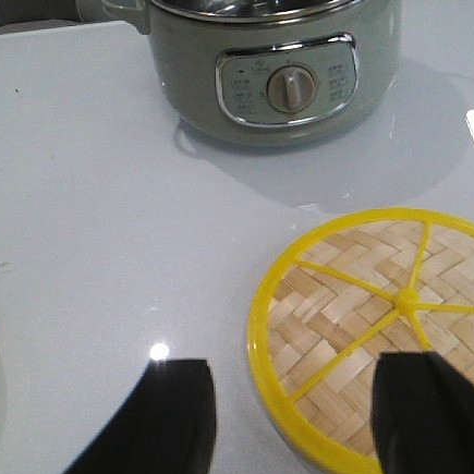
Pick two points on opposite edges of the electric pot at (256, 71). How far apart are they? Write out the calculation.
True size ≈ 22.3 cm
Edge pixels: (158, 72), (395, 72)
Size in the image = 395 − 158 = 237 px
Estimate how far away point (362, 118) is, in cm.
55.3
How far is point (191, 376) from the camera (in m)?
0.099
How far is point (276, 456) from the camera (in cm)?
34.9
